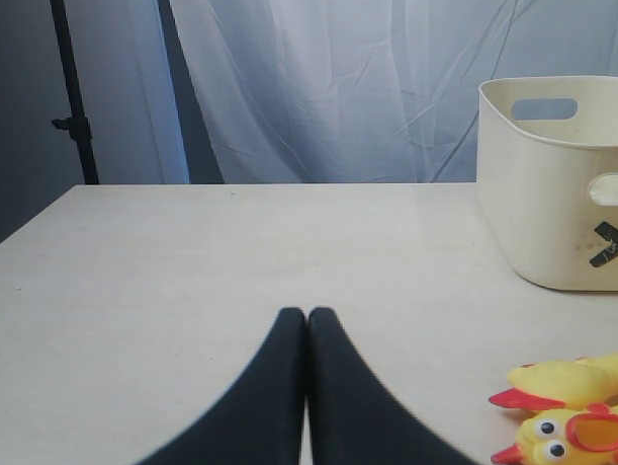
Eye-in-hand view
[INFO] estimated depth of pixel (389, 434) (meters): 0.070
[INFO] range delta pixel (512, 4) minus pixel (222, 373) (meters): 0.308
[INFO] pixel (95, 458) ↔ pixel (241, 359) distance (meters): 0.120
